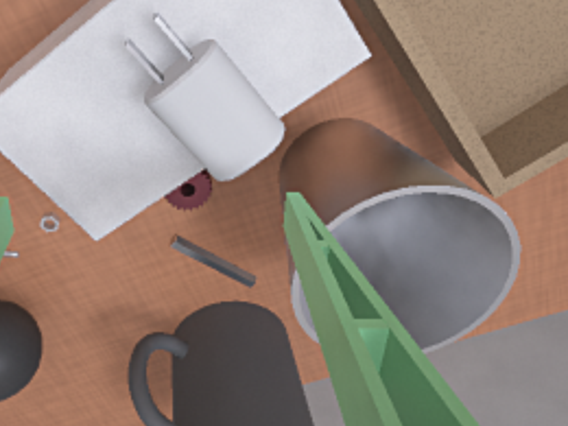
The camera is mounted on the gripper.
- Order the cup at pixel (407, 237) and the charger at pixel (210, 108) by distance to the camera: which is closest?
- the charger
- Order the mug at pixel (234, 416) and the spot at pixel (549, 280) by distance to the camera: which is closest?
- the mug at pixel (234, 416)
- Order the spot at pixel (217, 145) and the gear at pixel (191, 193) by distance to the camera: which is closest?
- the spot at pixel (217, 145)
- Order the spot at pixel (534, 33) and the spot at pixel (405, 51) by distance to the camera: which is closest?
- the spot at pixel (405, 51)
- Order the spot at pixel (105, 376) and the spot at pixel (278, 97) by distance to the camera: which is closest?
- the spot at pixel (278, 97)
- Has the spot at pixel (317, 81) got more than 30 centimetres of space between it and the camera?
- no
- How far does the gear at pixel (191, 193) sit from the spot at pixel (534, 33) (cm)? A rough figure will do. Write numbers in words.
- eighteen centimetres
